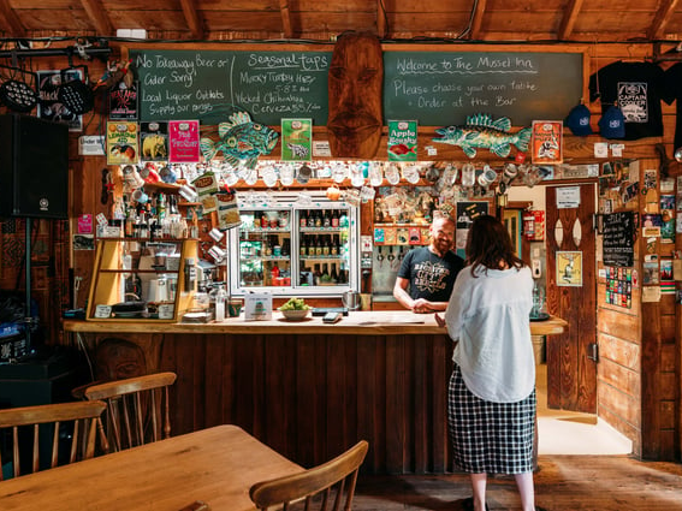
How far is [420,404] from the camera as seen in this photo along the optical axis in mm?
3209

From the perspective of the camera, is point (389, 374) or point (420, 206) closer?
point (389, 374)

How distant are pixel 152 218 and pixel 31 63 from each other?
1384mm

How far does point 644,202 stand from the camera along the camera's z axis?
3.48m

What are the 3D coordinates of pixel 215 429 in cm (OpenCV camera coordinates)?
(-53, 74, 205)

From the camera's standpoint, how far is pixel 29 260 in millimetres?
3260

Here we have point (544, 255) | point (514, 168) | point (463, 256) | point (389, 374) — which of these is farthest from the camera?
point (544, 255)

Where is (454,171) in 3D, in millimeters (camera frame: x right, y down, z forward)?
(974, -724, 4104)

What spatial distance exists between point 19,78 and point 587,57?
4170 millimetres

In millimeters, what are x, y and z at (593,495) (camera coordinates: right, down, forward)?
(1565, 1490, 2930)

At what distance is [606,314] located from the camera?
401 centimetres

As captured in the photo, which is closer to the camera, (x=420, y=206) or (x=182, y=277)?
(x=182, y=277)

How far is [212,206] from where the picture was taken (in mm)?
3694

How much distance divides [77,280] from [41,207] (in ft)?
2.03

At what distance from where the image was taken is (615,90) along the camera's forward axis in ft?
11.4

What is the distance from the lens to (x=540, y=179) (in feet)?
14.3

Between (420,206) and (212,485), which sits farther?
(420,206)

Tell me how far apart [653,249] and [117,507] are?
367cm

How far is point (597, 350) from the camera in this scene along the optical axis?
4179 mm

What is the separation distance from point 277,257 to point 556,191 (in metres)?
3.36

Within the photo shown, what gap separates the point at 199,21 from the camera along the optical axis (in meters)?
3.55

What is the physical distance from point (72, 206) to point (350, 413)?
248cm

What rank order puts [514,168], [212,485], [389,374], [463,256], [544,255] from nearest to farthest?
[212,485]
[389,374]
[514,168]
[463,256]
[544,255]
